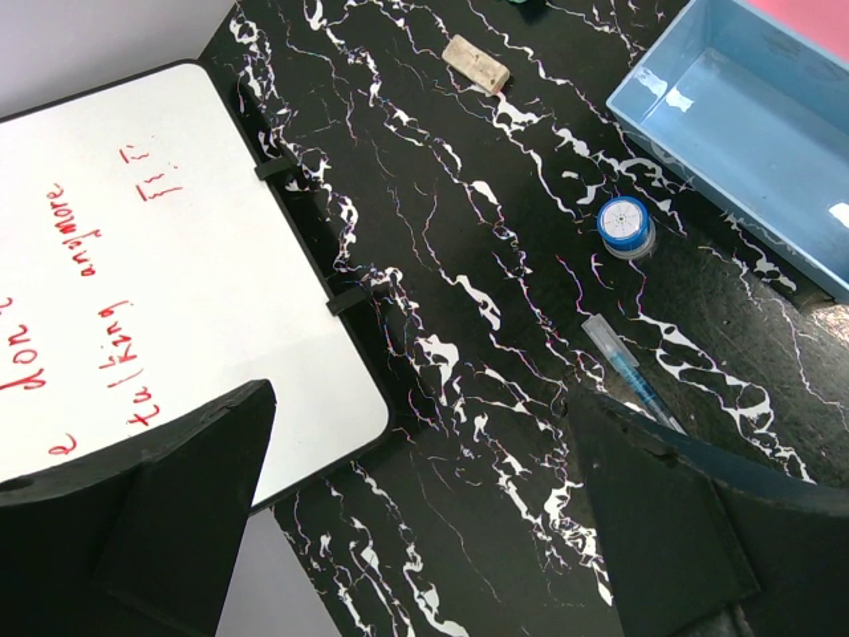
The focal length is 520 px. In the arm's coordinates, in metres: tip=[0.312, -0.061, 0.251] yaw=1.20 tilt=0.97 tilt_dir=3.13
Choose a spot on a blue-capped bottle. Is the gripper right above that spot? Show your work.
Blue-capped bottle: at (624, 226)
Spot straight below the gripper: (577, 357)
Gap right in the image ≈ 0.037 m
Gap up in the image ≈ 0.078 m
Image right, in the arm's axes = (cos(yaw), sin(yaw)) = (cos(1.20), sin(1.20)) = (0.362, 0.932)
Image up, in the arm's axes = (-sin(yaw), cos(yaw)) = (-0.932, 0.362)
Move = gap right × image right + gap up × image up = 0.037 × (0.362, 0.932) + 0.078 × (-0.932, 0.362) = (-0.059, 0.063) m
Goal = tip + move = (0.312, -0.061) + (-0.059, 0.063) = (0.253, 0.002) m
Length of the move = √((-0.059)² + 0.063²) = 0.086 m
Lined up (within 0.02 m)? 0.086 ≥ 0.02, so no
